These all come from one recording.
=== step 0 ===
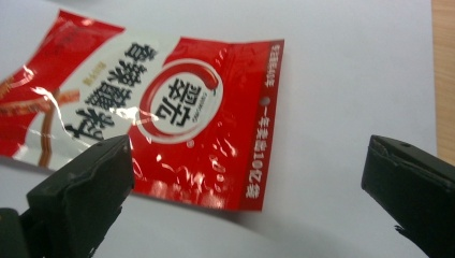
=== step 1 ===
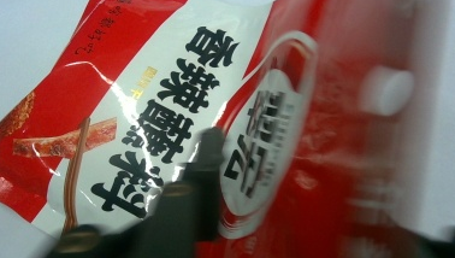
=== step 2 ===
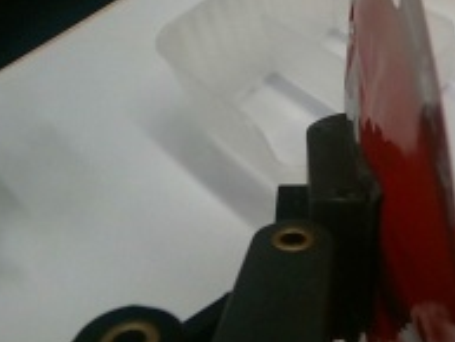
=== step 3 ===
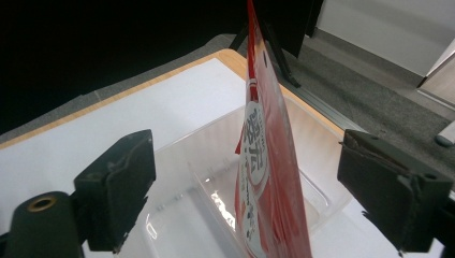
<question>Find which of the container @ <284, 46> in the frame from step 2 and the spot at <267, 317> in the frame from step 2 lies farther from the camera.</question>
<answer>container @ <284, 46> in the frame from step 2</answer>
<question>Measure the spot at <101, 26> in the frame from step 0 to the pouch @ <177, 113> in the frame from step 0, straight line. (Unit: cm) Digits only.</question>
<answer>14.1</answer>
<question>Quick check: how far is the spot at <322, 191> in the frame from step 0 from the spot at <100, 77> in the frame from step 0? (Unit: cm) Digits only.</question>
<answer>18.8</answer>
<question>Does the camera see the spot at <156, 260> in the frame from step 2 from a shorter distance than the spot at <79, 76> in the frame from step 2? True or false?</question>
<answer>true</answer>
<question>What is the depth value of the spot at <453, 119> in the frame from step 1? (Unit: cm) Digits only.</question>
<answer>11.2</answer>
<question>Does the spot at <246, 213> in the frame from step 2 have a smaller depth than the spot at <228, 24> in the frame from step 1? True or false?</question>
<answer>false</answer>
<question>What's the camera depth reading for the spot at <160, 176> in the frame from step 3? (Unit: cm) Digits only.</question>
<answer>26.2</answer>
